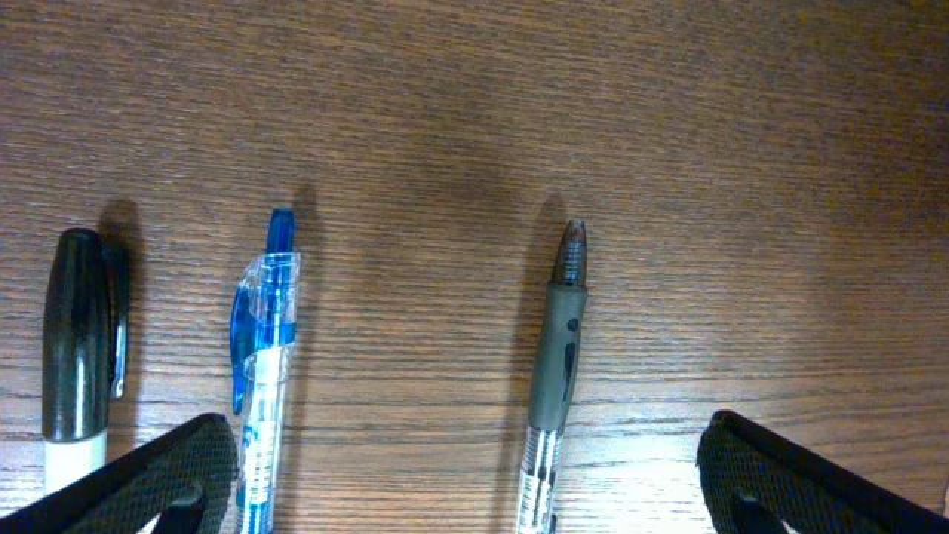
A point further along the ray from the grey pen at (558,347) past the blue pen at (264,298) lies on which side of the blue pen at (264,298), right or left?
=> left
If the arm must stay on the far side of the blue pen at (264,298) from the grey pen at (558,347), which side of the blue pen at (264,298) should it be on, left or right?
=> left
